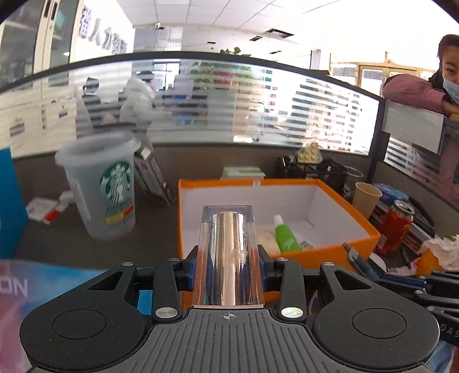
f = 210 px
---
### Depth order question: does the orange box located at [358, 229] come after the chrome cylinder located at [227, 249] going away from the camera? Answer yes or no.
yes

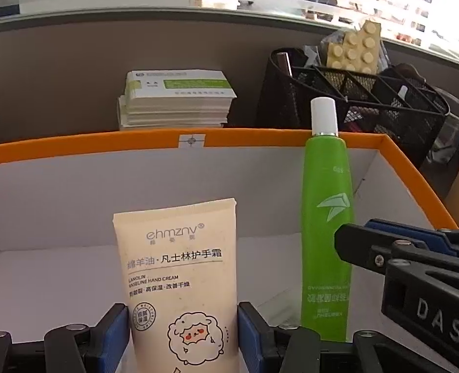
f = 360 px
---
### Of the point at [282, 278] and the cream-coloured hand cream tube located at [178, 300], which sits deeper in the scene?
the point at [282, 278]

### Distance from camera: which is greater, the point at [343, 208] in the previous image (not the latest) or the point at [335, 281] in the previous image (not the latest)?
the point at [343, 208] in the previous image (not the latest)

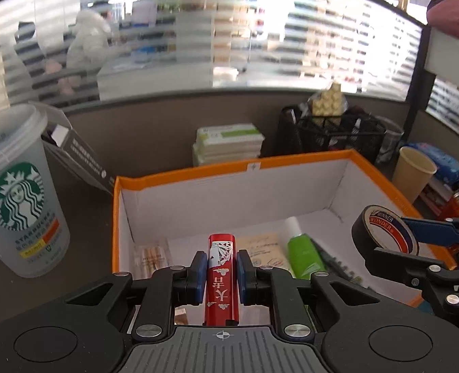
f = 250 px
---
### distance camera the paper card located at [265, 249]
273 mm

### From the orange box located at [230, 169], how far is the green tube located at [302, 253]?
117 mm

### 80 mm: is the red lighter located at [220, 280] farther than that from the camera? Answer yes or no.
yes

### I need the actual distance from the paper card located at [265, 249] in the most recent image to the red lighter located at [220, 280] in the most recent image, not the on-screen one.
165 mm

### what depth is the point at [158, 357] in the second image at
128 mm

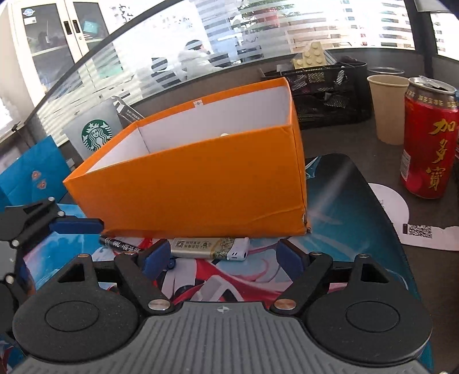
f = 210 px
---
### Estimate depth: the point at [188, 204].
184 mm

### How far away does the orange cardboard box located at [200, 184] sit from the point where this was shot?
167 mm

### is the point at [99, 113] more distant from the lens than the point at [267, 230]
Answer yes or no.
yes

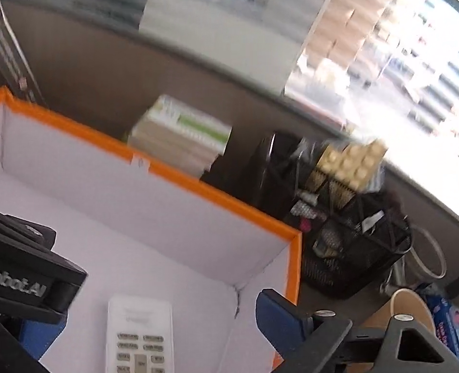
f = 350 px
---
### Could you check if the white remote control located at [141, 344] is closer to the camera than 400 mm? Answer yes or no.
yes

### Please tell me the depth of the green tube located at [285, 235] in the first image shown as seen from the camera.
359 mm

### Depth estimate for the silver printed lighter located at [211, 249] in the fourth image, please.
193 mm

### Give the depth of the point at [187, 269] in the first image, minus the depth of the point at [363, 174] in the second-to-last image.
-113 mm

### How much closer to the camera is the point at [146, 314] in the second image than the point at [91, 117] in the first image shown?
271 mm

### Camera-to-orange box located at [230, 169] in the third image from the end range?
262 mm

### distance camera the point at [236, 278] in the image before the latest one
170 mm

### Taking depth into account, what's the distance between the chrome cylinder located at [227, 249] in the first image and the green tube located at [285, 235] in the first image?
259 mm

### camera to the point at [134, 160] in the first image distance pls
391 mm

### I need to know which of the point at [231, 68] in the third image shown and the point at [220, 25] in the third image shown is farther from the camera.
the point at [231, 68] in the third image shown

